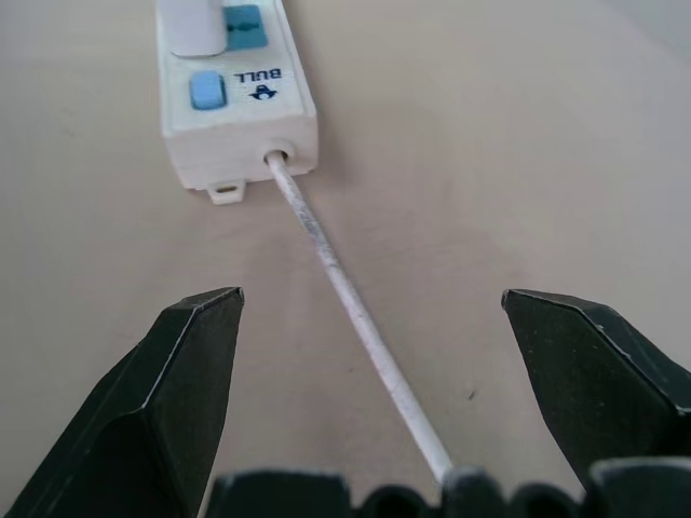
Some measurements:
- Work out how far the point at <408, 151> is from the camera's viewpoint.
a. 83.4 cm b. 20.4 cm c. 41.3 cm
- b
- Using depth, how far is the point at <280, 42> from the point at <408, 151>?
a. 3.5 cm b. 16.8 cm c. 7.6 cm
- c
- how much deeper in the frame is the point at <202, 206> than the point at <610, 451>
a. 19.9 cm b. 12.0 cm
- b
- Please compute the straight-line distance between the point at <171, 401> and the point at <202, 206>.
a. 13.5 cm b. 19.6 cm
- a
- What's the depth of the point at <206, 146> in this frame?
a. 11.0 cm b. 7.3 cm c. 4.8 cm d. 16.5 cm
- d
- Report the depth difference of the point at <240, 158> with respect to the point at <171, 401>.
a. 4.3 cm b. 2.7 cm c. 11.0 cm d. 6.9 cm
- c
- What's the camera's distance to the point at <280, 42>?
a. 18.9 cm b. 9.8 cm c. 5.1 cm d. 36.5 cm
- a
